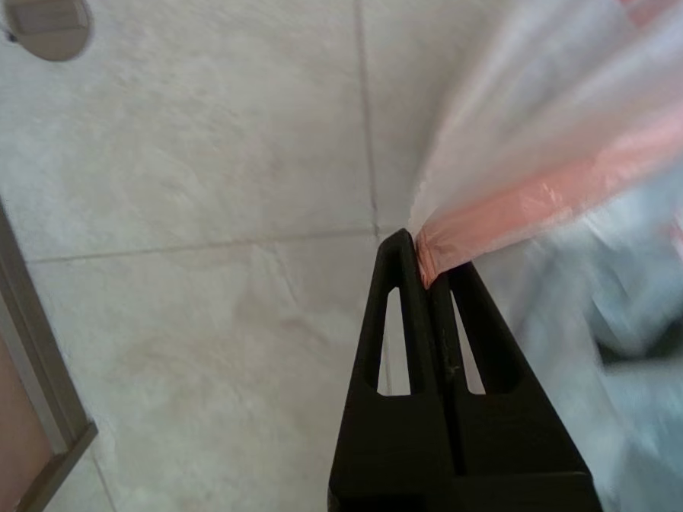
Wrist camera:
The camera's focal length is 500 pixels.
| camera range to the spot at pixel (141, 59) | 39.0 centimetres. |
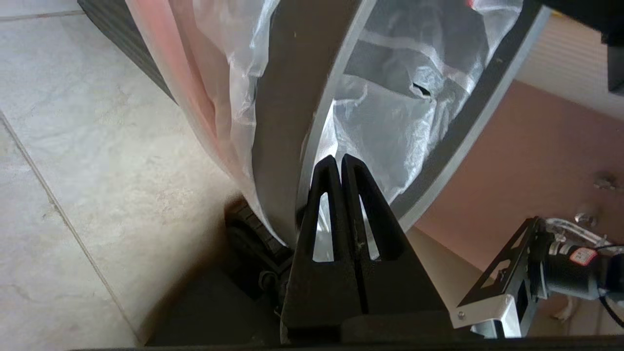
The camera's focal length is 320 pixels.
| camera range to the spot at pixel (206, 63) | 11.5 centimetres. |
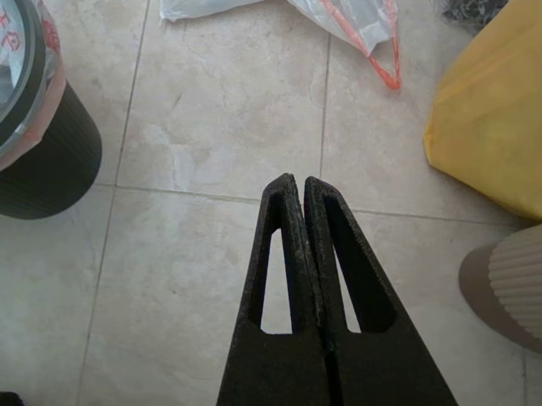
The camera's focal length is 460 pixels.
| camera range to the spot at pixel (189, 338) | 62.9 centimetres. |
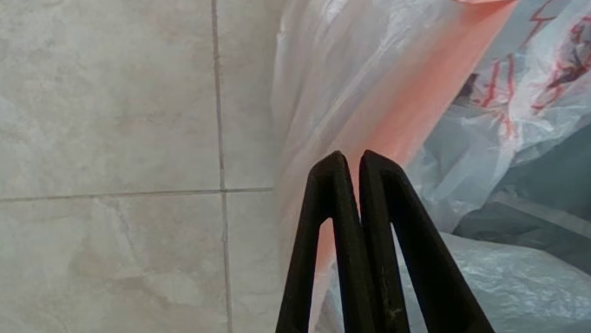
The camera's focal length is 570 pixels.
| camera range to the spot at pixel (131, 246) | 48.8 centimetres. |
